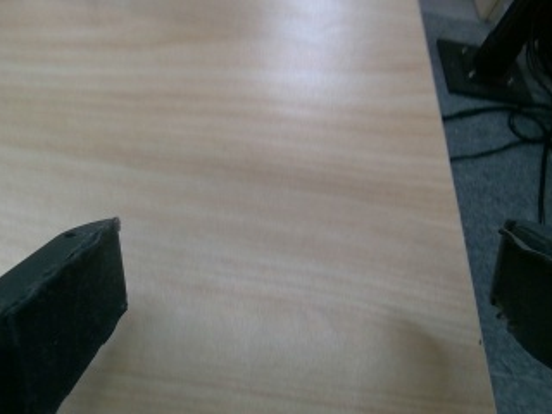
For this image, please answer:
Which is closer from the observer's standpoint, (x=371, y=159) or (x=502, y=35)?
(x=371, y=159)

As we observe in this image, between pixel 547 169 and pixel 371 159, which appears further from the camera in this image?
pixel 547 169

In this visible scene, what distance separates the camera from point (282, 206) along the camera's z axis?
12.6 cm

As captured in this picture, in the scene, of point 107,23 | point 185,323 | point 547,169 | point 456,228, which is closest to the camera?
point 185,323

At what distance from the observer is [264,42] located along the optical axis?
6.83 inches

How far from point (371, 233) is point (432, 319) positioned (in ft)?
0.10

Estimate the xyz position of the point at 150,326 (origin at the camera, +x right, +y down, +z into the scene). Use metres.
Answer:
(-0.034, 0.032, 0.100)

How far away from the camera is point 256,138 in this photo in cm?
14.1

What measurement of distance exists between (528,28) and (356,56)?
4.510 ft

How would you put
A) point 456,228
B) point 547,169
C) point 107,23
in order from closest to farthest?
1. point 456,228
2. point 107,23
3. point 547,169

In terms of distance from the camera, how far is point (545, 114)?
1.36 m

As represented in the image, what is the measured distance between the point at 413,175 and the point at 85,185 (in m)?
0.12

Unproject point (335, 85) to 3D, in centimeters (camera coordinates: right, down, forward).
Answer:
(2.6, -5.3, 16.3)

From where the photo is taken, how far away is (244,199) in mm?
126

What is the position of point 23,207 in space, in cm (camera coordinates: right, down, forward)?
(-7.8, 0.0, 11.4)

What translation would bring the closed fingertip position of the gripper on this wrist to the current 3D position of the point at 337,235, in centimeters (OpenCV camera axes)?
(1.1, 0.3, 1.0)

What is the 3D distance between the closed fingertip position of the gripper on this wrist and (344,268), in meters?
0.02

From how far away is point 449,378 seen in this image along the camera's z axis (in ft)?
0.34

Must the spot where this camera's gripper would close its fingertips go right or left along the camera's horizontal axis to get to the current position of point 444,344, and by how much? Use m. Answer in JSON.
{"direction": "right", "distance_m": 0.040}

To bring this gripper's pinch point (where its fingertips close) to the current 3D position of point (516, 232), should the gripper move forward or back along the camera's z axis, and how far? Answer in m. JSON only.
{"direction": "back", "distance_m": 0.031}

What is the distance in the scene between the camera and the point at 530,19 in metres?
1.17

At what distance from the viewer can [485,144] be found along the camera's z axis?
4.052 feet

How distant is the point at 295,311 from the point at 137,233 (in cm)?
5.3

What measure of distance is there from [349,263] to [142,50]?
0.12m

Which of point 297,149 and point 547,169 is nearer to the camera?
point 297,149

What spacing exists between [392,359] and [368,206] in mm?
50

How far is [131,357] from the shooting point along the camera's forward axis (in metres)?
0.10
